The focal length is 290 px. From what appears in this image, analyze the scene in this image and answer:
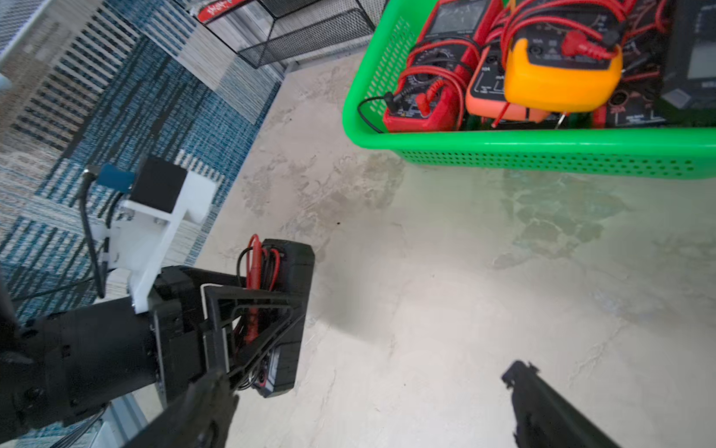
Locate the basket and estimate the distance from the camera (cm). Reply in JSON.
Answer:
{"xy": [542, 161], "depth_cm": 26.0}

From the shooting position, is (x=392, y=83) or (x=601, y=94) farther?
(x=392, y=83)

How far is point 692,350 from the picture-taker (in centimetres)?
19.0

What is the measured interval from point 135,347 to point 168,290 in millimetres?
33

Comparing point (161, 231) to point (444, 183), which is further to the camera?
point (444, 183)

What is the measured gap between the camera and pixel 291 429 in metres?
0.344

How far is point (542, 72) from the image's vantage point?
0.182m

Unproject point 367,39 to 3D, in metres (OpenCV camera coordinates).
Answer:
(0.019, -0.335, 0.564)

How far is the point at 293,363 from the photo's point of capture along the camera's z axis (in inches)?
9.60

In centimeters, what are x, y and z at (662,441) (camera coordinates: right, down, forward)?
(20.0, 13.3, 18.4)

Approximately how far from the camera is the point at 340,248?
40.7cm

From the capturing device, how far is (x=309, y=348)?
37.4cm

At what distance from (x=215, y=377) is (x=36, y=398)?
0.449 feet

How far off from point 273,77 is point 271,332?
2.357 ft

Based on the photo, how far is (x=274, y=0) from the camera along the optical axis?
0.596 meters

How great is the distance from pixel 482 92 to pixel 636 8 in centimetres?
11.4

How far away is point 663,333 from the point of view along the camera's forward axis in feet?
0.660

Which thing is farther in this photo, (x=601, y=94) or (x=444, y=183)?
(x=444, y=183)
